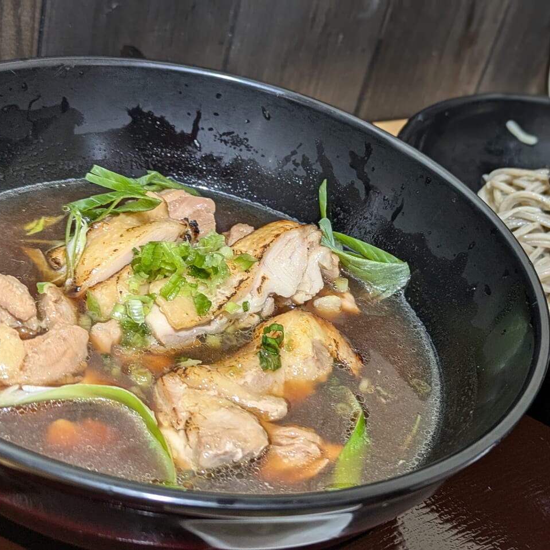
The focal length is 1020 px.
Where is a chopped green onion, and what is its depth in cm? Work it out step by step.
Position in the image: (363, 257)
Edge pixels: (317, 193), (398, 289)
Apparent span = sqrt((398 - 317)^2 + (289 - 193)^2) = 126 px
Physical span ≈ 4.7 cm
Depth = focal length * physical span / apparent span = 1020 * 4.7 / 126 = 38.0 cm
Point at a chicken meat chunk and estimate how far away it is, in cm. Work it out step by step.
Position in the image: (283, 382)
Edge pixels: (165, 376), (350, 344)
Apparent span = sqrt((350 - 165)^2 + (376 - 344)^2) = 188 px
Physical span ≈ 6.1 cm
Depth = focal length * physical span / apparent span = 1020 * 6.1 / 188 = 33.1 cm
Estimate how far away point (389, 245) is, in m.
0.392
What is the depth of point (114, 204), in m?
0.369
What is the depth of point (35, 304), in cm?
32.8
